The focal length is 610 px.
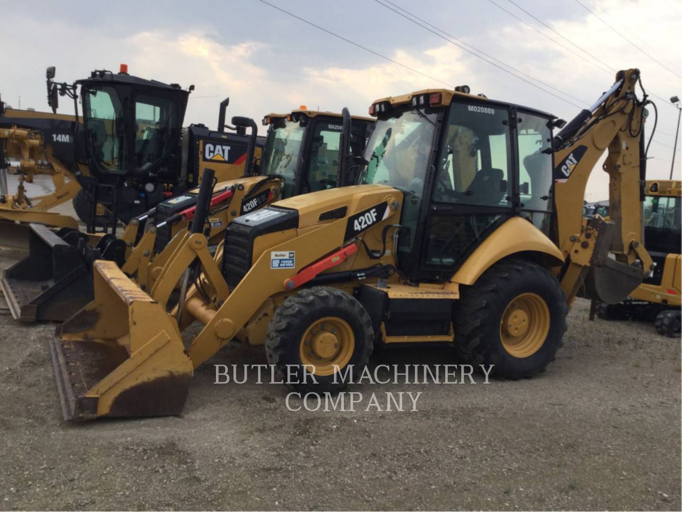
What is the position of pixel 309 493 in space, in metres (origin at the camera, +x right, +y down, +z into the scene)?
(-0.17, 1.28, 3.29)

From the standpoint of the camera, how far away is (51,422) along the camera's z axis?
12.7 ft

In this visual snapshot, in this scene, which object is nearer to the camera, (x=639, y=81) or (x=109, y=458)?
(x=109, y=458)

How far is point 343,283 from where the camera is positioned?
5.14 metres

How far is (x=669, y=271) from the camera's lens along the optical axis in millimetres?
7863

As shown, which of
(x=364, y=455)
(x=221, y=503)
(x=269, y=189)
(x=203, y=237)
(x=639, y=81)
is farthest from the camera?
(x=269, y=189)

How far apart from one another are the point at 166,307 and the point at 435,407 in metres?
2.41

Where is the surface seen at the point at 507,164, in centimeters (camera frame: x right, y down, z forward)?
(148, -82, 543)

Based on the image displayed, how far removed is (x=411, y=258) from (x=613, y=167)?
9.80 feet

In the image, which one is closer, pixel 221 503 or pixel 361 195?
pixel 221 503

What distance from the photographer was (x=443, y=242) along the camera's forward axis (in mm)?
5250

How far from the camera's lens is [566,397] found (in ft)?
16.7

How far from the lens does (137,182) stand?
1006cm

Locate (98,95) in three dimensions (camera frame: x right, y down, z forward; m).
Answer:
(-3.84, -2.54, 9.65)

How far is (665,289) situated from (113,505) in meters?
7.26

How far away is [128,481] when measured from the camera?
3.24 meters

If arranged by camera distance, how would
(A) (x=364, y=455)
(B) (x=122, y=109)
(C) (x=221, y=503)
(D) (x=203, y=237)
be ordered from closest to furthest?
(C) (x=221, y=503)
(A) (x=364, y=455)
(D) (x=203, y=237)
(B) (x=122, y=109)

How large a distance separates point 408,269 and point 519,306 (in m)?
1.11

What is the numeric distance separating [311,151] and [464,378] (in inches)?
141

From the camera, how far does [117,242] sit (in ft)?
22.8

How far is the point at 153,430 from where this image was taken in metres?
3.84

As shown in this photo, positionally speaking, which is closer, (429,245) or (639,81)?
(429,245)

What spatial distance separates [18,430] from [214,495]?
1442 millimetres
